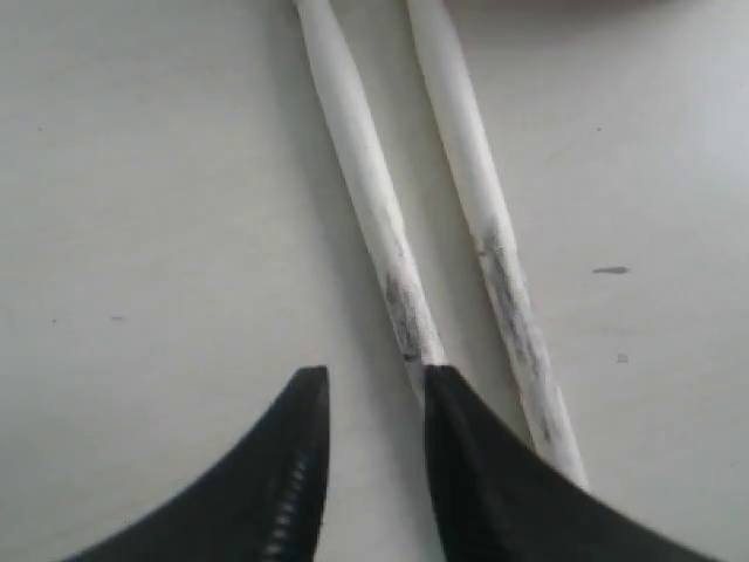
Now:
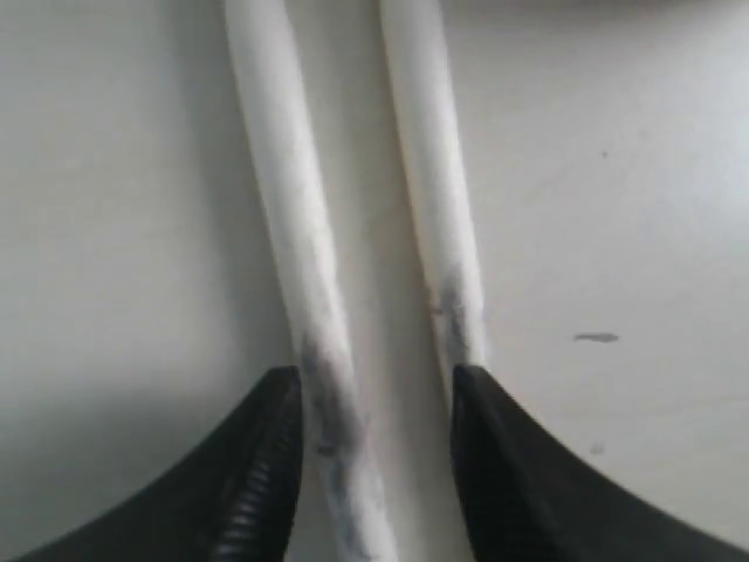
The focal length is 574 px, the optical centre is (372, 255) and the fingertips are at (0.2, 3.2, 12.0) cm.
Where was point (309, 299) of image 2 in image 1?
[388, 248]
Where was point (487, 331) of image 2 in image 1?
[521, 266]
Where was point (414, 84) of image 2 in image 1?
[445, 91]
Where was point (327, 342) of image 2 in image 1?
[404, 278]
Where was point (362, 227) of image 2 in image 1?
[419, 195]
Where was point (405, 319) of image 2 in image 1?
[458, 259]
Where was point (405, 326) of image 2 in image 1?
[459, 265]
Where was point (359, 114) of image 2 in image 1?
[408, 116]
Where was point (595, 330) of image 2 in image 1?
[609, 265]
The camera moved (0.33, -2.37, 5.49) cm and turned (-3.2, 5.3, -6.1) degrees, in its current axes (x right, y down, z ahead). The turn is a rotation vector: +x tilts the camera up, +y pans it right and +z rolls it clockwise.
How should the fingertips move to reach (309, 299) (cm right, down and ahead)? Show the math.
Match in image 1: (388, 248)
Lens distortion: small
Without the rotation = (388, 248) rotated by (3.2, -5.3, 6.1) degrees = (337, 215)
Disparity in y = 215 - 299 = -84 px
Pixels from centre = 215 - 255 = -40 px
Depth = (focal length * move down - pixels from centre * move ahead) / disparity = (574 * (-2.37) - (-40) * 5.49) / (-84) = (-1360.38 - (-219.6)) / (-84) = -1140.78 / (-84) = 13.6 cm
Right of the camera = (x - centre x) * depth / focal length = (309 - 372) * 13.6 / 574 = -1.5 cm
Down from the camera = (y - centre y) * depth / focal length = (299 - 255) * 13.6 / 574 = 1.0 cm
From the fingertips = (right, down, depth) - fingertips = (-1.5, 1.0, 13.6) - (0.2, 3.2, 12.0) = (-1.7, -2.2, 1.6) cm
Between the fingers? no
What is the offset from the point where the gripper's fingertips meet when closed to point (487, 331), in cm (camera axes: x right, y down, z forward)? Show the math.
Match in image 1: (521, 266)
Lens distortion: small
Without the rotation = (521, 266) rotated by (3.2, -5.3, 6.1) degrees = (465, 247)
Disparity in y = 247 - 331 = -84 px
Pixels from centre = 247 - 255 = -8 px
Depth = (focal length * move down - pixels from centre * move ahead) / disparity = (574 * (-2.37) - (-8) * 5.49) / (-84) = (-1360.38 - (-43.92)) / (-84) = -1316.46 / (-84) = 15.7 cm
Right of the camera = (x - centre x) * depth / focal length = (487 - 372) * 15.7 / 574 = 3.1 cm
Down from the camera = (y - centre y) * depth / focal length = (331 - 255) * 15.7 / 574 = 2.1 cm
From the fingertips = (right, down, depth) - fingertips = (3.1, 2.1, 15.7) - (0.2, 3.2, 12.0) = (2.9, -1.1, 3.7) cm
Between the fingers? no
